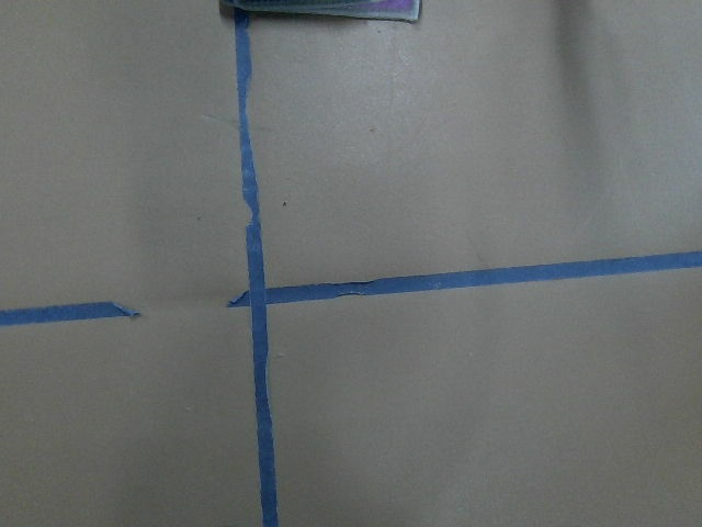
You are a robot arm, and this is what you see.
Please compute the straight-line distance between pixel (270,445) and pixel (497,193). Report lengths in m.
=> Roughly 0.213 m
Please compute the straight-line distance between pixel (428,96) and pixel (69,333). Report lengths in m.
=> Roughly 0.273 m
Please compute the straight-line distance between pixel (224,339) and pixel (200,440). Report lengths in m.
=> Roughly 0.062 m
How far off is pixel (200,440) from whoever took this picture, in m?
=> Roughly 0.310 m
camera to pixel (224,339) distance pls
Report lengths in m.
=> Roughly 0.316 m
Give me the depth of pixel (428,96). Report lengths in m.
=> Roughly 0.333 m
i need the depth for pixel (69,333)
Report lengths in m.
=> Roughly 0.315 m
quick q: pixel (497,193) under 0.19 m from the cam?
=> No
